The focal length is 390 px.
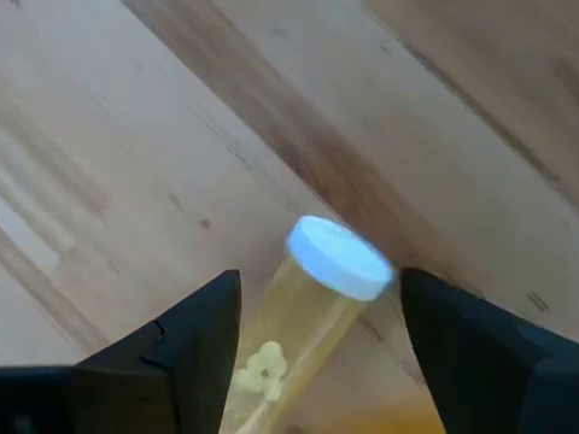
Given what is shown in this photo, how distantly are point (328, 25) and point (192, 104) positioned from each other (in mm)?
44

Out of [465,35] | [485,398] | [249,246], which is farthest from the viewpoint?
[249,246]

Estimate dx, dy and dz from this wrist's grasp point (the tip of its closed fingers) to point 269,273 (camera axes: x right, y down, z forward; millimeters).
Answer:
(-17, -2, 9)

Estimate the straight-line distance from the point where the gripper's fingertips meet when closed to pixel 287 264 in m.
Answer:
0.014

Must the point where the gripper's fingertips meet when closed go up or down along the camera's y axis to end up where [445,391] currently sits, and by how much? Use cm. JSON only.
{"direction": "down", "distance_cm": 1.9}

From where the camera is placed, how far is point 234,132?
0.371ft

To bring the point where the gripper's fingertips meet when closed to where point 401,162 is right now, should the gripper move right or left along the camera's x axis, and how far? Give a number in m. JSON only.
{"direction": "right", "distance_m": 0.019}

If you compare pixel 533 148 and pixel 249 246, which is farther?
pixel 249 246

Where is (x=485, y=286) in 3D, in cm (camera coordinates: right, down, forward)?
(5.3, 1.9, 10.5)

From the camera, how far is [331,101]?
106mm

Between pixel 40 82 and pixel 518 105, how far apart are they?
140 millimetres

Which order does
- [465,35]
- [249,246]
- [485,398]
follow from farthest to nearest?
[249,246], [465,35], [485,398]

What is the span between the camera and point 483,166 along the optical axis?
101 mm

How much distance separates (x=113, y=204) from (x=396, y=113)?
0.090 meters

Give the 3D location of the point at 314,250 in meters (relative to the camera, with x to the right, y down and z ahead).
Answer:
(0.006, 0.008, 0.100)

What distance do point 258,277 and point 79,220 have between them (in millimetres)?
64

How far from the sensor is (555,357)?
60 mm

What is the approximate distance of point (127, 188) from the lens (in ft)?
0.405

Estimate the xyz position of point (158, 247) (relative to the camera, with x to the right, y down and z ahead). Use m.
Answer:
(-0.041, 0.010, 0.124)

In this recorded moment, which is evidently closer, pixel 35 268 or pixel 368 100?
pixel 368 100

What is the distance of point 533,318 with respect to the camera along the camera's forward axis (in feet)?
0.342

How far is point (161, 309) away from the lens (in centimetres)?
12.8

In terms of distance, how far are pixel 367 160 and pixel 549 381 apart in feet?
0.218

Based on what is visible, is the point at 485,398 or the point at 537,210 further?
the point at 537,210

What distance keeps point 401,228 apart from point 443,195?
14 mm

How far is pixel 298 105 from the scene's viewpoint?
4.26 inches

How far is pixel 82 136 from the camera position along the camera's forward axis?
0.406 ft
